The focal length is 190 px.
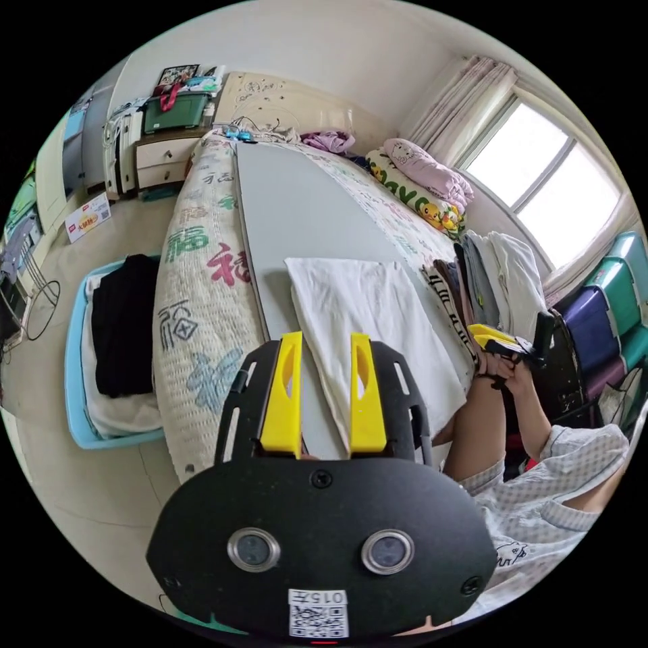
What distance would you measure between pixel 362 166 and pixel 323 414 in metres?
1.942

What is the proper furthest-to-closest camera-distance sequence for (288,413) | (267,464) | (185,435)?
(185,435)
(288,413)
(267,464)

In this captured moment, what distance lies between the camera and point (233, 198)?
39.4 cm

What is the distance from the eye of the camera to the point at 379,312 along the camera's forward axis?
1.094ft

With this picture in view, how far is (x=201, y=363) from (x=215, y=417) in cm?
6.7

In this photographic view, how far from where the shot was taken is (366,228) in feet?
1.718

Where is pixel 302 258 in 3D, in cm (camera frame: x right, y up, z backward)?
(-3.9, 12.0, -30.6)

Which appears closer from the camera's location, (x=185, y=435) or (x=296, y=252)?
(x=185, y=435)

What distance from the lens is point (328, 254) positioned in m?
0.373

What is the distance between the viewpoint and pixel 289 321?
258 mm

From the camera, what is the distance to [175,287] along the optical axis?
0.757 feet

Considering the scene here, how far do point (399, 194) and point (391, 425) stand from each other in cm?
155.5

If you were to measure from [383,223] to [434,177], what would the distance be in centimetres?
84.0

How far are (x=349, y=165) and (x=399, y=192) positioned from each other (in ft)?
1.596

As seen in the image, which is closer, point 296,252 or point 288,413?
point 288,413

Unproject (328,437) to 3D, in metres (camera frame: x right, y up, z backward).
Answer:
(0.003, -0.126, -0.201)

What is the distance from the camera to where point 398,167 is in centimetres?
110.5

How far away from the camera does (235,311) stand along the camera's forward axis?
24.4 cm

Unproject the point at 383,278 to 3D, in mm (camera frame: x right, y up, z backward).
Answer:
(120, 106, -373)

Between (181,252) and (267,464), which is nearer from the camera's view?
(267,464)

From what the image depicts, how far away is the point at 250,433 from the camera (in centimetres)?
6.2

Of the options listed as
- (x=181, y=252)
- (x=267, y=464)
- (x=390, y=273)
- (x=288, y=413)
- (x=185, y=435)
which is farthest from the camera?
(x=390, y=273)

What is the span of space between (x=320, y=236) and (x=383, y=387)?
0.400 m
